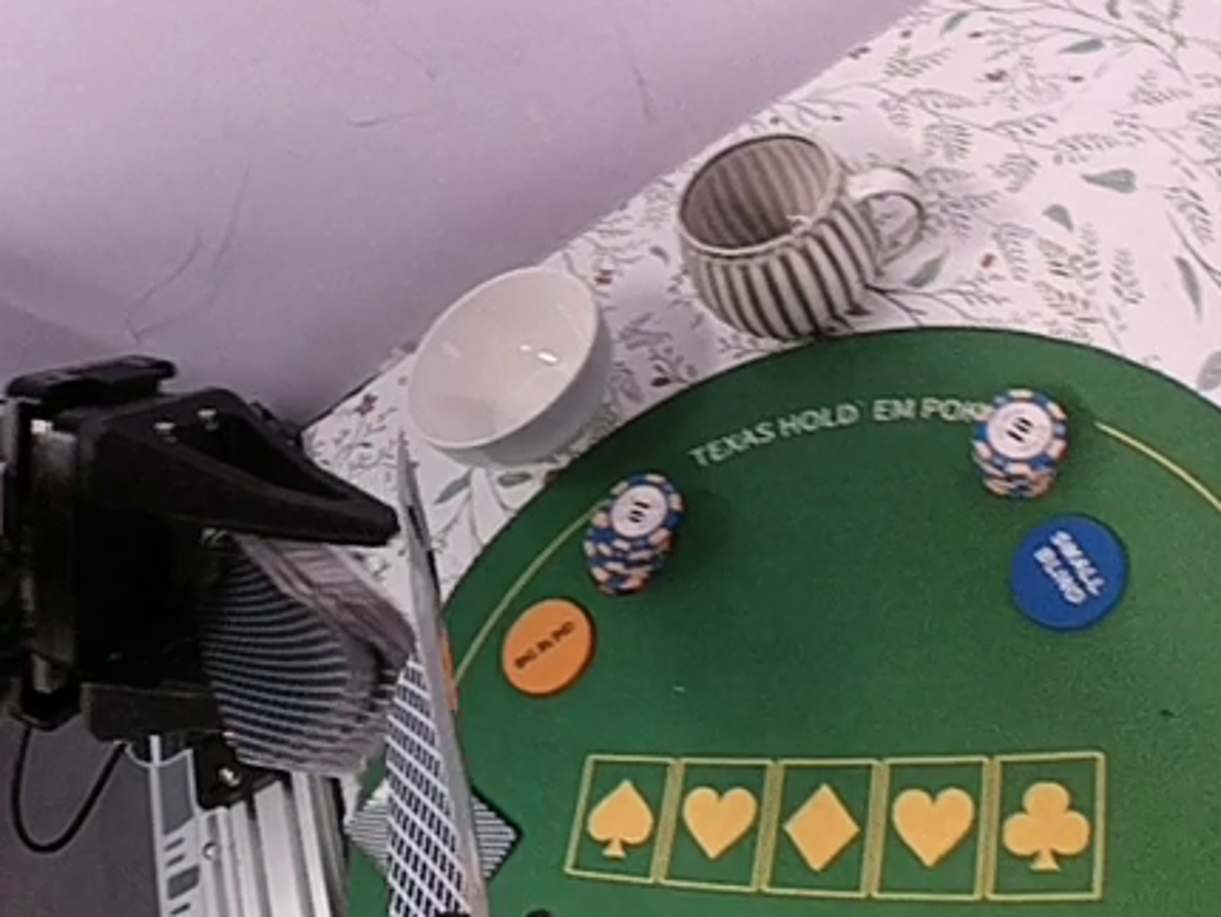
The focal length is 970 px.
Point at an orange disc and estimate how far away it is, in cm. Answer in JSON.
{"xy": [549, 645], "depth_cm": 46.5}
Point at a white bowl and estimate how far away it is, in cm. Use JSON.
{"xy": [512, 361], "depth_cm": 54.7}
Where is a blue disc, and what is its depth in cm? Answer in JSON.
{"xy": [1066, 572], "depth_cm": 33.8}
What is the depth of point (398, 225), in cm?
66.8
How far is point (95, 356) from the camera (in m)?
0.675
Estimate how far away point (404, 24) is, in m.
0.569
